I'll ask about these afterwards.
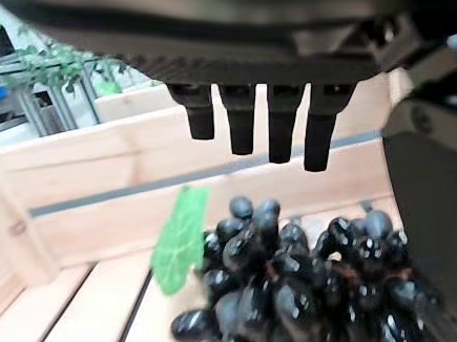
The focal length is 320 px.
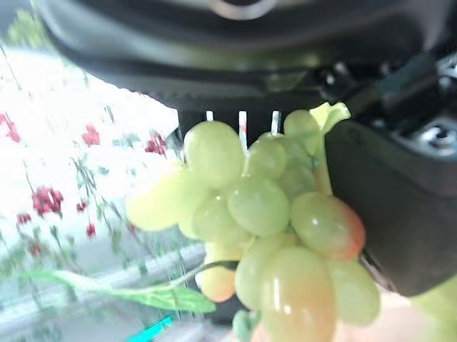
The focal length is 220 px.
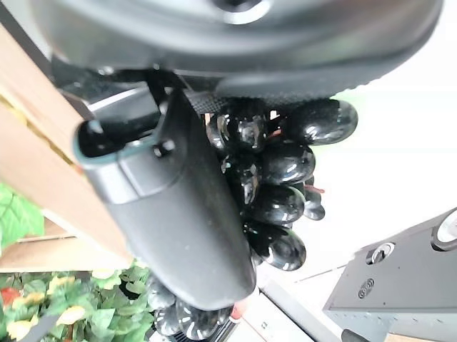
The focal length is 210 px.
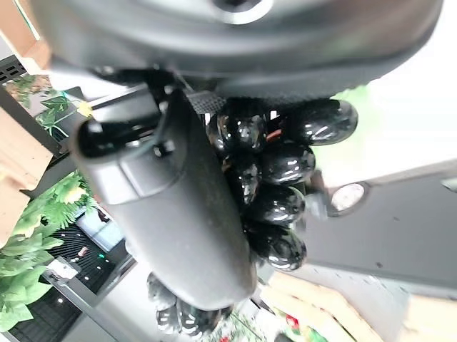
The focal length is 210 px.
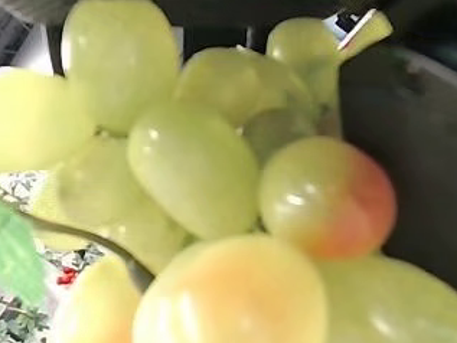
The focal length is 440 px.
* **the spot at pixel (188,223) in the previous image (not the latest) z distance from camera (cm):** 6.1
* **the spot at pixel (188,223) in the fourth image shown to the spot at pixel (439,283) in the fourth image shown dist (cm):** 57.2
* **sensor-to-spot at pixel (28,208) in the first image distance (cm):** 31.3
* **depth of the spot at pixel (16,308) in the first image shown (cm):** 31.2
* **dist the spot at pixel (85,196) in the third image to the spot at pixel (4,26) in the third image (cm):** 18.9
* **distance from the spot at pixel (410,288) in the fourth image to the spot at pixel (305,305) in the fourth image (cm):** 41.7
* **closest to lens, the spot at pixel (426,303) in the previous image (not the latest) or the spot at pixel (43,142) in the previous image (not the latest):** spot at pixel (43,142) in the previous image (not the latest)
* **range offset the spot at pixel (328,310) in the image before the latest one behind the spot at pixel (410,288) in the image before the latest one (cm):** 25.6
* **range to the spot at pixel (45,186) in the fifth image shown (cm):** 8.2
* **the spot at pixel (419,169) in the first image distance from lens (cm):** 6.6
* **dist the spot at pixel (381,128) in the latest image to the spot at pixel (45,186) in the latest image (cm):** 6.0
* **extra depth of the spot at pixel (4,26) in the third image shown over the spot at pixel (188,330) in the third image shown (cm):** 11.0
